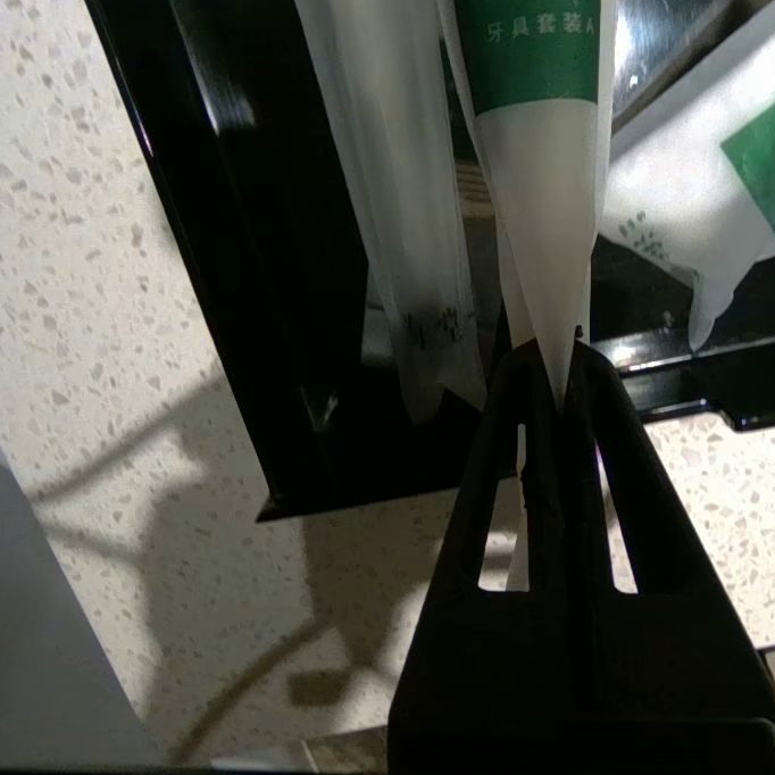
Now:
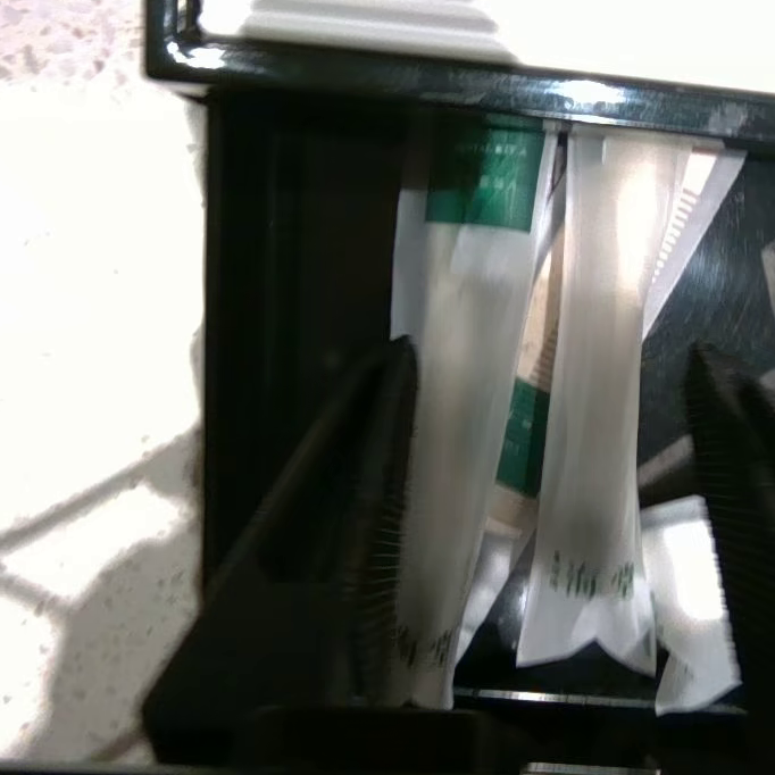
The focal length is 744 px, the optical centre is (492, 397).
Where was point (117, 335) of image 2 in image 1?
[76, 144]
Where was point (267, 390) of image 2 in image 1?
[220, 143]
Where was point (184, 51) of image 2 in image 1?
out of view
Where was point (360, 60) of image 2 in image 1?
out of view
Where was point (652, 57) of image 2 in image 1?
out of view
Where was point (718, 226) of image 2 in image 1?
out of view
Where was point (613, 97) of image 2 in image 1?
out of view
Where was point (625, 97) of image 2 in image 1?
out of view
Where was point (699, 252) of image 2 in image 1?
out of view
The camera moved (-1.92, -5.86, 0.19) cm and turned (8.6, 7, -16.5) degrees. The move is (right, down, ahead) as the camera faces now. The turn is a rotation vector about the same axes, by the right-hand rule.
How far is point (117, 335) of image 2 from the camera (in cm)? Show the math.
Same point in image 1: (76, 144)
Lens distortion: small
Corrected for the turn = (76, 144) rotated by (-8.6, -7, 16.5) degrees = (53, 128)
Shift in y = 128 - 335 = -207 px
Pixels from centre = 128 - 397 = -269 px
Depth = (focal length * move down - pixels from centre * move ahead) / shift = (744 * (-5.86) - (-269) * 0.19) / (-207) = (-4359.84 - (-51.11)) / (-207) = -4308.73 / (-207) = 20.8 cm
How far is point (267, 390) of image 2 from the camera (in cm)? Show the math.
Same point in image 1: (220, 143)
Lens distortion: small
Corrected for the turn = (220, 143) rotated by (-8.6, -7, 16.5) degrees = (198, 174)
Shift in y = 174 - 390 = -216 px
Pixels from centre = 174 - 397 = -223 px
Depth = (focal length * move down - pixels from centre * move ahead) / shift = (744 * (-5.86) - (-223) * 0.19) / (-216) = (-4359.84 - (-42.37)) / (-216) = -4317.47 / (-216) = 20.0 cm
